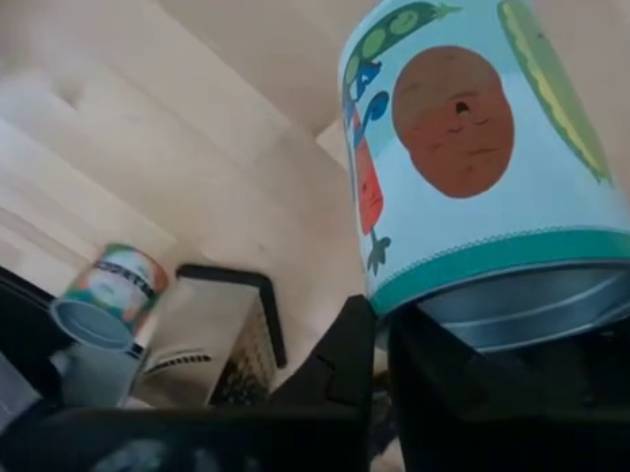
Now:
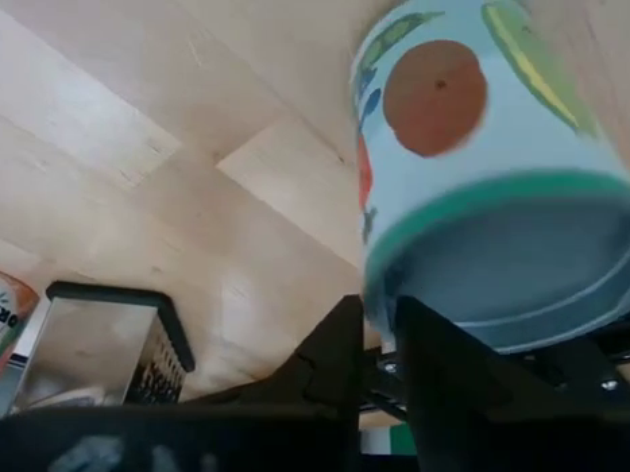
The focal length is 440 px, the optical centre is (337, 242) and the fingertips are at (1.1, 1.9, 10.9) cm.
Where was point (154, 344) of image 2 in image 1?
[253, 322]
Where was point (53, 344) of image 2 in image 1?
[176, 317]
